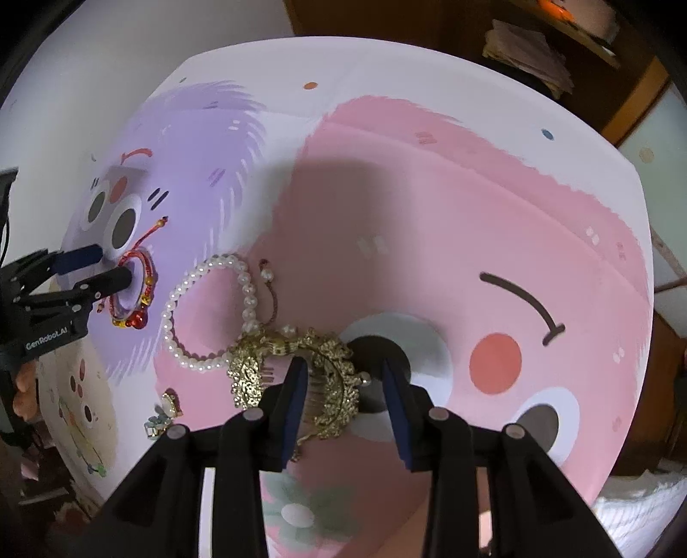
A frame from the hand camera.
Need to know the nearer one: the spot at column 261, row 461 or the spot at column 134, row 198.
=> The spot at column 261, row 461.
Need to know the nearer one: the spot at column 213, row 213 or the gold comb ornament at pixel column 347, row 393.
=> The gold comb ornament at pixel column 347, row 393.
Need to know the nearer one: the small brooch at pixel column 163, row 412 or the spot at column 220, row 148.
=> The small brooch at pixel column 163, row 412.
